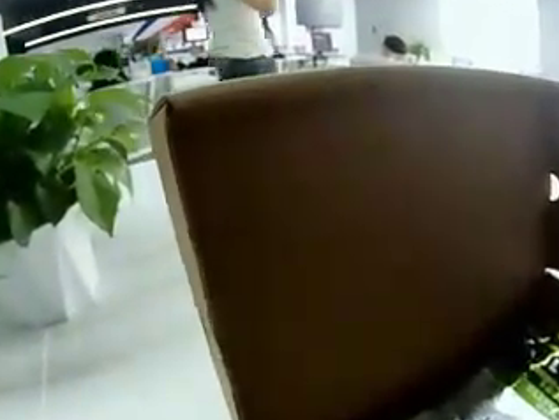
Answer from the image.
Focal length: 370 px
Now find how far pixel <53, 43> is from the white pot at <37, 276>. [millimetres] 6773mm
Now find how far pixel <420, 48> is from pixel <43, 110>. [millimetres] 4961mm
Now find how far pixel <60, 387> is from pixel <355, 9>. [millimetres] 6866mm
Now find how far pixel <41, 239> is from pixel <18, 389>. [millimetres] 160mm
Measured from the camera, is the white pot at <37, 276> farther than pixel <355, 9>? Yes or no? No
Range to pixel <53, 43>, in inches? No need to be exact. 205in
